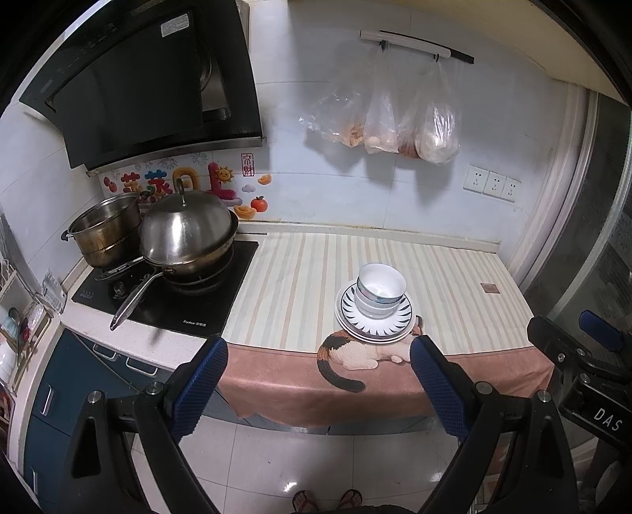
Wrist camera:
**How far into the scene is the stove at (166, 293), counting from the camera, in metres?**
0.614m

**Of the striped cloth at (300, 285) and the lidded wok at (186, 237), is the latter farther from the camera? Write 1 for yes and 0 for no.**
0

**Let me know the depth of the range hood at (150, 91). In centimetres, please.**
34.6cm

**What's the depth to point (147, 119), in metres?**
0.398m

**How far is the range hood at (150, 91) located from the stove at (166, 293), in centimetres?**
55.8cm

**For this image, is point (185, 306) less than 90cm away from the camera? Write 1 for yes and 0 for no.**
1

